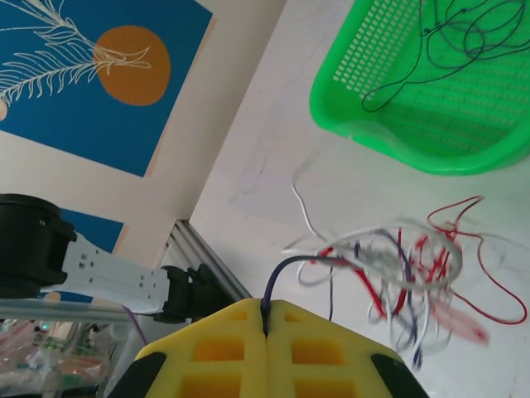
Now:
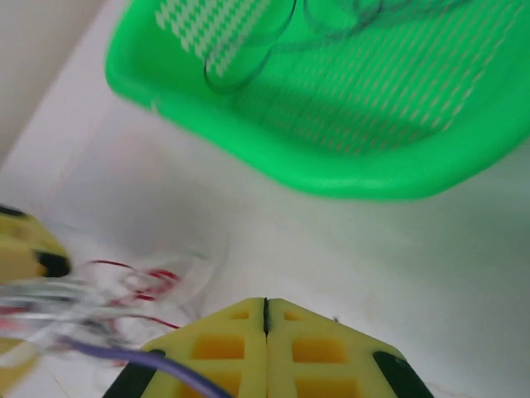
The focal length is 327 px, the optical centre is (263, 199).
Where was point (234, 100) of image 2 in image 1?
[381, 116]
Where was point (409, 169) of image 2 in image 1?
[476, 160]
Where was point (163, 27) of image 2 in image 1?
[337, 79]
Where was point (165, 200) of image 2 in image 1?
[338, 182]
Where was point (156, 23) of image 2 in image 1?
[333, 79]
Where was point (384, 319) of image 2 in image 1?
[483, 238]
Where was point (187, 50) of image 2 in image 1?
[350, 89]
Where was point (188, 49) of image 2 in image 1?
[350, 88]
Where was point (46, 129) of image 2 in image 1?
[241, 142]
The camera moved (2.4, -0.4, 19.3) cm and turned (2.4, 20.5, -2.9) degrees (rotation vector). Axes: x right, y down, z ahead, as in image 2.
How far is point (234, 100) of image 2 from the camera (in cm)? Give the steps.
Match in image 1: (381, 116)
Lens distortion: small
Without the rotation = (381, 116) rotated by (-2.4, -20.5, 2.9) degrees = (262, 138)
Disparity in y = 138 − 100 = 38 px
Pixels from centre = 138 − 199 = -61 px
Depth = (focal length × move down − pixels from centre × move ahead) / disparity = (327 × (-0.4) − (-61) × 19.3) / 38 = (-130.8 − (-1177.3)) / 38 = 1046.5 / 38 = 27.5 cm
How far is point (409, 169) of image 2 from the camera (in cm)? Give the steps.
Match in image 1: (476, 160)
Lens distortion: small
Without the rotation = (476, 160) rotated by (-2.4, -20.5, 2.9) degrees = (337, 185)
Disparity in x = 337 − 409 = -72 px
Pixels from centre = 337 − 263 = 74 px
Depth = (focal length × move right − pixels from centre × move ahead) / disparity = (327 × 2.4 − 74 × 19.3) / (-72) = (784.8 − 1428.2) / (-72) = -643.4 / (-72) = 8.9 cm
